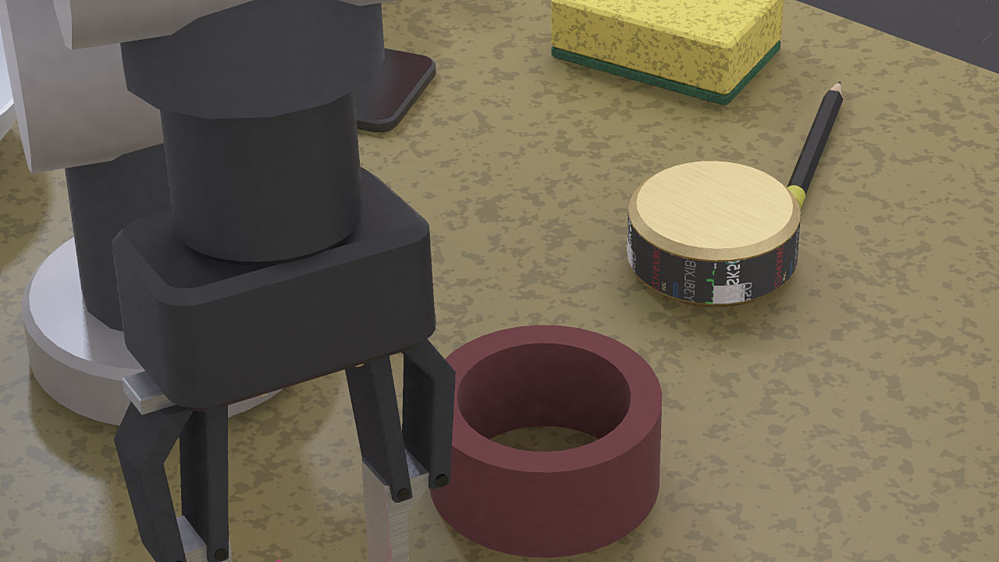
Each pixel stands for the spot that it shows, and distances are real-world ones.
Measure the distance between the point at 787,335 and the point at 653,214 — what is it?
89 millimetres

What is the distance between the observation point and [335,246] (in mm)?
780

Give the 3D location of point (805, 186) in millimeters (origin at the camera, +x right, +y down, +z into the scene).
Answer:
(159, -49, 1287)

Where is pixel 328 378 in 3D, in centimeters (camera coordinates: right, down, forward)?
(-8.1, 4.6, 117.4)

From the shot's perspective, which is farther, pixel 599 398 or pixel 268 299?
pixel 599 398

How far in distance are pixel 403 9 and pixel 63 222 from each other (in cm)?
27.5

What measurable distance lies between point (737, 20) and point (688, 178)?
15.5cm

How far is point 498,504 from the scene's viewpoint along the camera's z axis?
1059 mm

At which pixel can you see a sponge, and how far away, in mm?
(671, 41), 1361 mm

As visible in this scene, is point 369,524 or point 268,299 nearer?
point 268,299

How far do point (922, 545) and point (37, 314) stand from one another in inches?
16.51

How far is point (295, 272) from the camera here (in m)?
0.772

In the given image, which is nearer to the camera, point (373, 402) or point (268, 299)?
point (268, 299)

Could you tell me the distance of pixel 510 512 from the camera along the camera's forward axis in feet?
3.473

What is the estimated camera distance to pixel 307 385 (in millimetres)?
1170

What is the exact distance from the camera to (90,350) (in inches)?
44.74

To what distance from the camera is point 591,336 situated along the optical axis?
1118 mm

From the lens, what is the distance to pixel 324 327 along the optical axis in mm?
785
